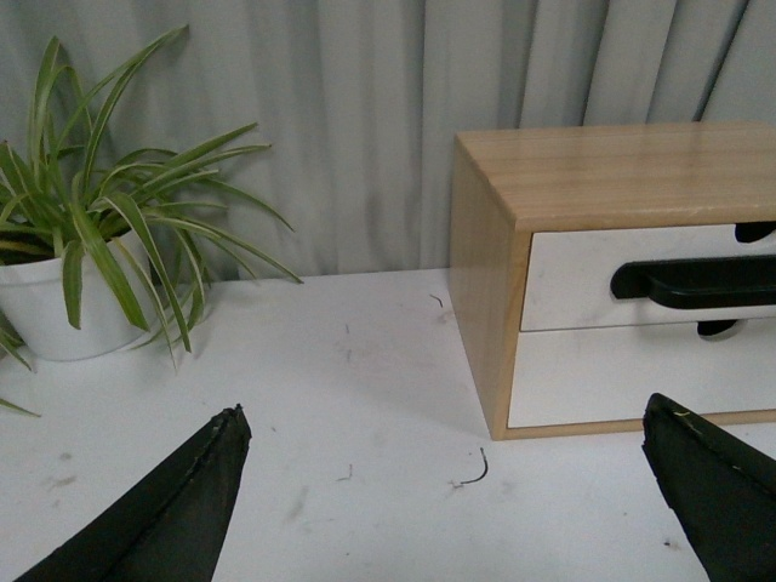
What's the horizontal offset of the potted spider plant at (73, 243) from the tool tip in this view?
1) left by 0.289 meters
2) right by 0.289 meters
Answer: 1)
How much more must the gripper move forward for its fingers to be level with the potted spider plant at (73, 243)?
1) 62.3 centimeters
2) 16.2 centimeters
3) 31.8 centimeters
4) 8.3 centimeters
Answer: 3)
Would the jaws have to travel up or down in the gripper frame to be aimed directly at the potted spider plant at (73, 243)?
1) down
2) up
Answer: 1)
